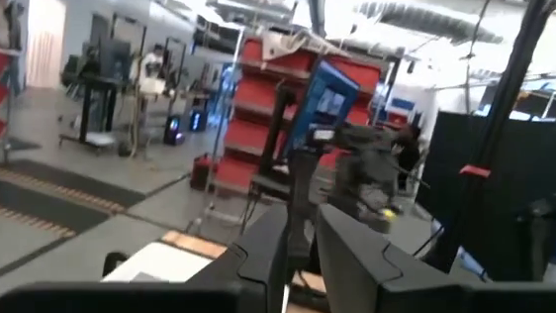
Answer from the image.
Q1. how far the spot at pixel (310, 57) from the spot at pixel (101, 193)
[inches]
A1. About 90.9 inches.

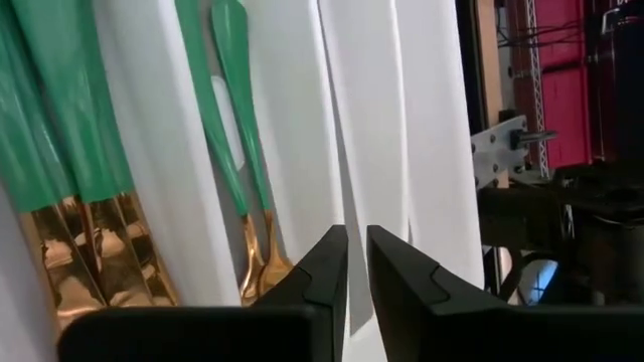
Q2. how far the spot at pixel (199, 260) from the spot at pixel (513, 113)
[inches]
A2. About 15.7 inches.

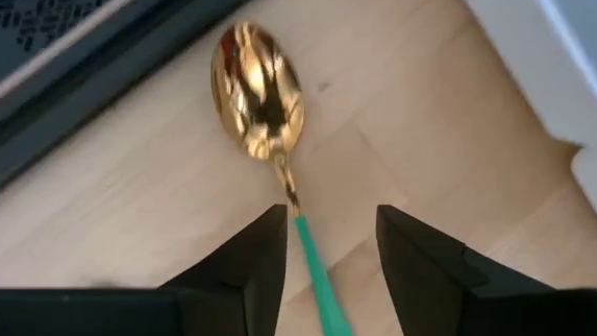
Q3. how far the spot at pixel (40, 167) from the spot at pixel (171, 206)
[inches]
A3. About 2.0 inches.

